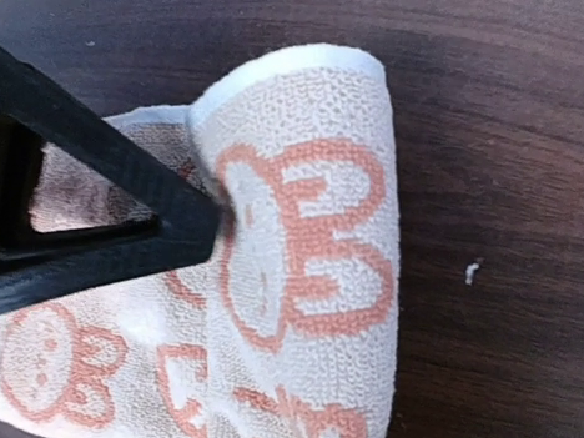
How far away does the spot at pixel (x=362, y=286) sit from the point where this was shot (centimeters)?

The depth is 7.7 centimeters.

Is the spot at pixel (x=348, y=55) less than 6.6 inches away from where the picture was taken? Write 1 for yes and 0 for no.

1

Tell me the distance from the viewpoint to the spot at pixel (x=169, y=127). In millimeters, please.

The spot at pixel (x=169, y=127) sits about 136 millimeters away.

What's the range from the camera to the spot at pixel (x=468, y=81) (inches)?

The depth is 4.8 inches.

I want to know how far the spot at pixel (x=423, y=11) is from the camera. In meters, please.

I'd estimate 0.130 meters.

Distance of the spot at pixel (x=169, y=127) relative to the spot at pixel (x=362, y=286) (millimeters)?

Roughly 91 millimeters in a straight line.

